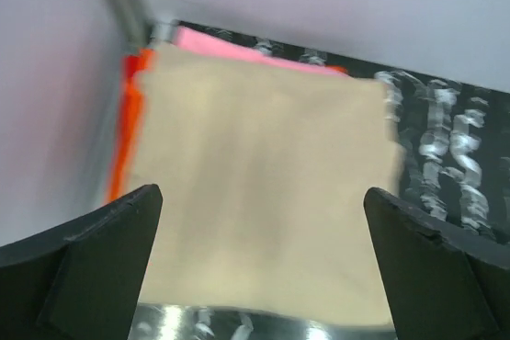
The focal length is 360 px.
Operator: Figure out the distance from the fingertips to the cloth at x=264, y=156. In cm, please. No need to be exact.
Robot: 16
